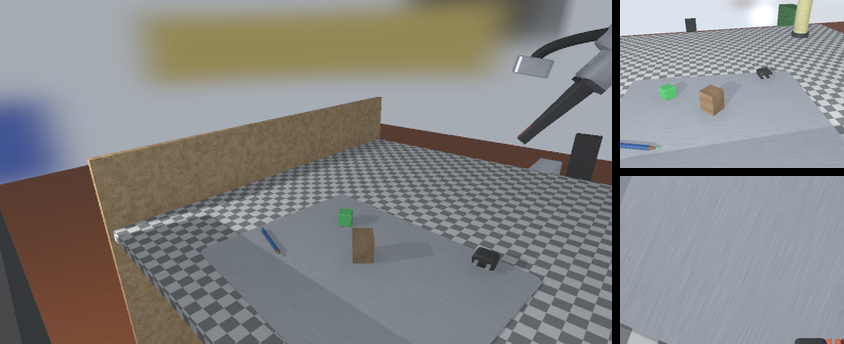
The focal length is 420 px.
Guess how far the point at (813, 320) is from the lens. (in centimetres) The depth is 35.0 centimetres.
Depth to the point at (827, 182), please. (in centimetres) Roughly 36.9 centimetres.
how far apart the point at (747, 276) and the point at (738, 337)
(in centimetres) I'd say 5.3 centimetres.
More than 80 centimetres between the camera and the point at (833, 307)? True or false? false
Quick one: depth of the point at (672, 308) (centimetres)? About 37.5 centimetres.
How distant is the point at (799, 247) from the point at (813, 320) (centimetres)? About 6.5 centimetres.
